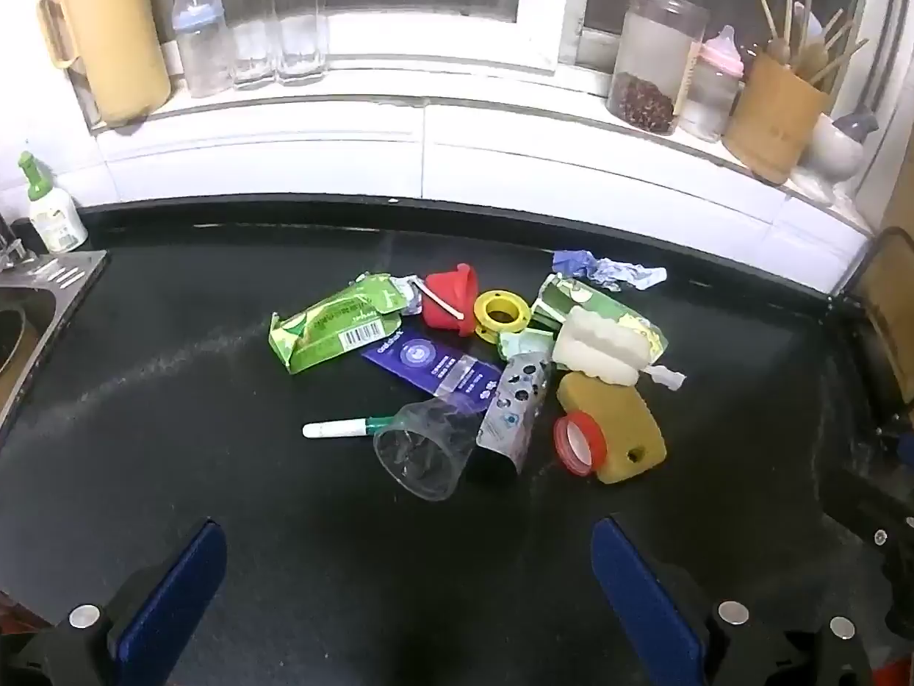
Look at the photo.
Depth comparison between the green pouch and the yellow sponge: which is farther?

The green pouch.

Quick check: how far is the white pen near (341, 428) from the red-rimmed cap near (580, 441)? (Unit: cm) Round it.

Approx. 19 cm.

What's your best estimate of how long the purple packet is? (Unit: cm) Round it.

Approx. 11 cm.

